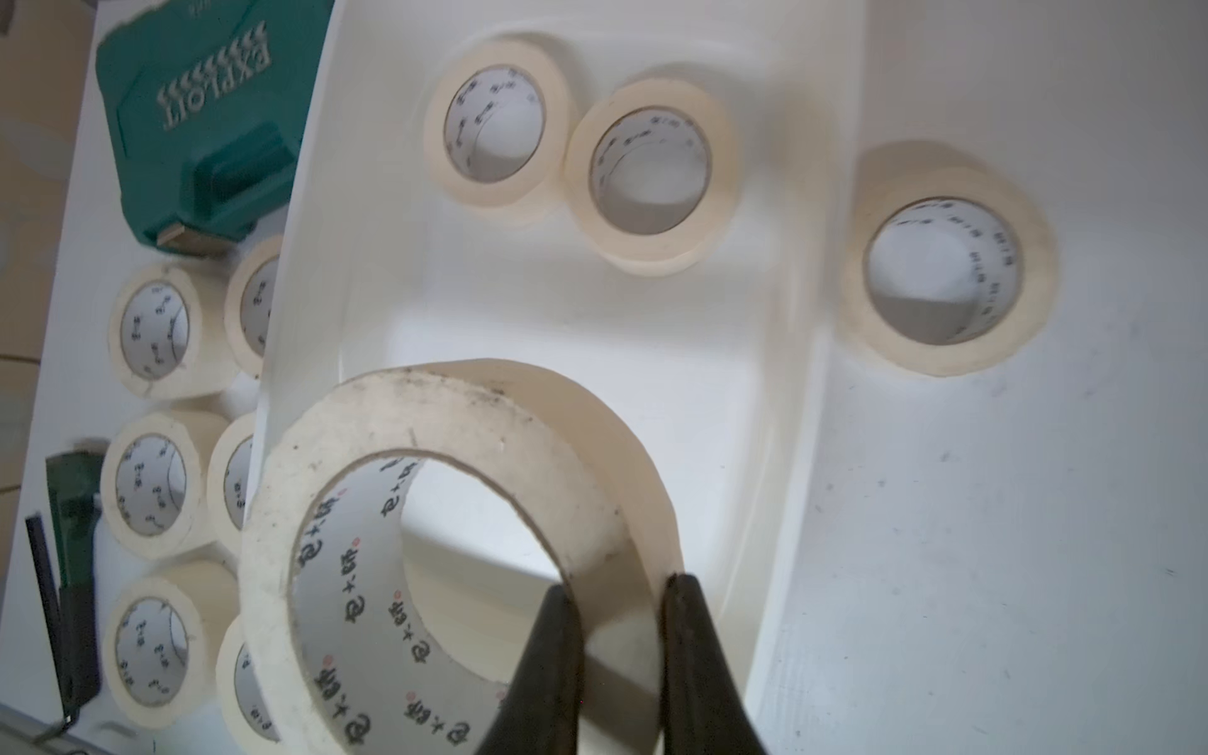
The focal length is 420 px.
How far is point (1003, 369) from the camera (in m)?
0.264
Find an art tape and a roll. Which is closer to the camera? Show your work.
Art tape: at (170, 352), depth ≈ 36.3 cm
Roll: at (652, 211), depth ≈ 30.8 cm
Compare the depths: 30.8 < 36.3
Closer to the camera: roll
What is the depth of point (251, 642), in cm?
11.2
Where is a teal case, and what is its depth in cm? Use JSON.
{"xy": [207, 69], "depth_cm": 33.7}
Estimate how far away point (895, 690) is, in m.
0.268
